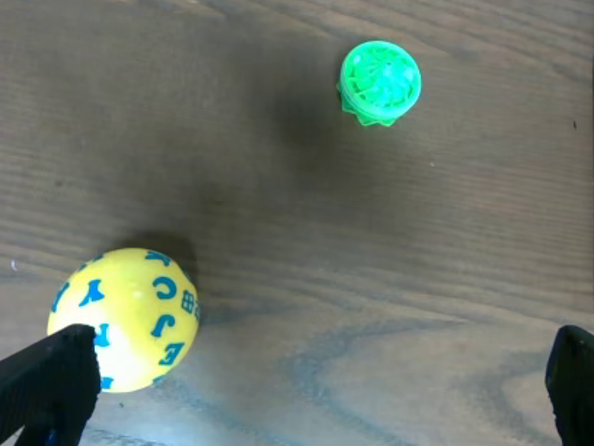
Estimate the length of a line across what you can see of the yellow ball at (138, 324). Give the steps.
Real span ≈ 6.1 cm
Opposite edges: (81, 266), (176, 363)
Span in the image = √((176 - 81)² + (363 - 266)²) = 136 px
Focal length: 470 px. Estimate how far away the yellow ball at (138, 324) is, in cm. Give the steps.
Distance from the camera = focal length × real span / span in the image = 470 × 6.1 / 136 = 21.1 cm
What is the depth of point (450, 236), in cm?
29.9
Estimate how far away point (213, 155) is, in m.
0.289
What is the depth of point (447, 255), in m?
0.295
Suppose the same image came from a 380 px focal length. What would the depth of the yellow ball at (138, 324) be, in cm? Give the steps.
Distance from the camera = focal length × real span / span in the image = 380 × 6.1 / 136 = 17.0 cm
